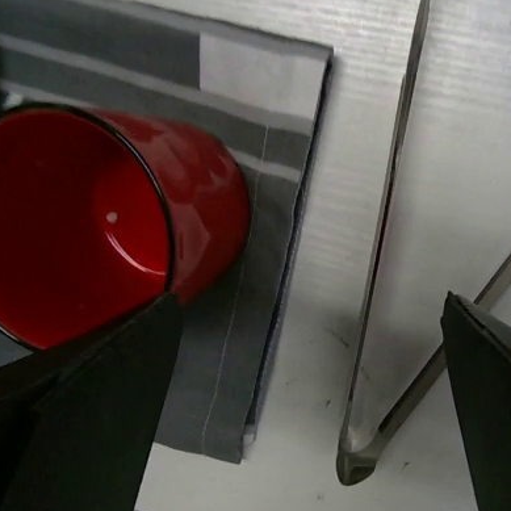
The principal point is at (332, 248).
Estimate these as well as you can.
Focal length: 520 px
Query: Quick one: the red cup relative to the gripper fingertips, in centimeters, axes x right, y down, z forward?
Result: -11.2, -3.2, 9.3
